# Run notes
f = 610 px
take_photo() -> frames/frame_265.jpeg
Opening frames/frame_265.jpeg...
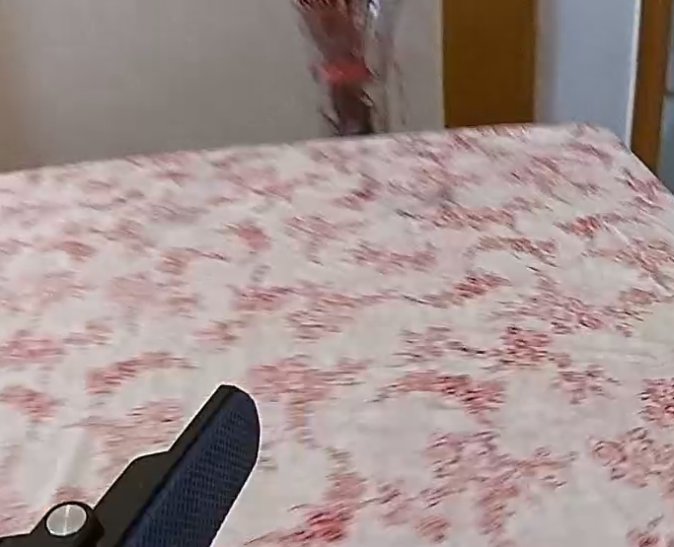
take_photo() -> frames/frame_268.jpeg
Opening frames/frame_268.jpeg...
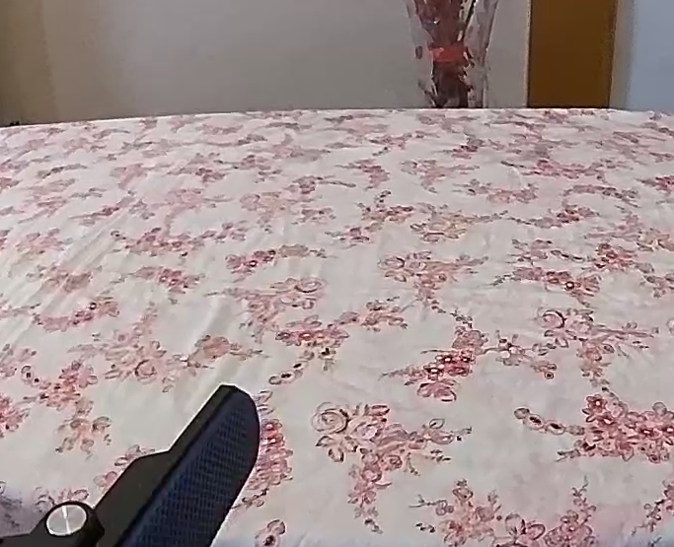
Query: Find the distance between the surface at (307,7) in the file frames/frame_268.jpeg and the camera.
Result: Approx. 107.3 centimetres.
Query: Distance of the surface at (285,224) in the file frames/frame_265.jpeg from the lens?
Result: Approx. 50.2 centimetres.
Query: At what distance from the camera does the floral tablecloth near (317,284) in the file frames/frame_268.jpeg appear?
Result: Approx. 39.3 centimetres.
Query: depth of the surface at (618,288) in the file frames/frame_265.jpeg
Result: Approx. 36.9 centimetres.
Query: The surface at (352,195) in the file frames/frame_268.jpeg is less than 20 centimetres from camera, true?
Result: No.
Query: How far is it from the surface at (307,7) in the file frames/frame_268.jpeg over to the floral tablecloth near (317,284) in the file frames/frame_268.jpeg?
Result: Approx. 84.6 centimetres.
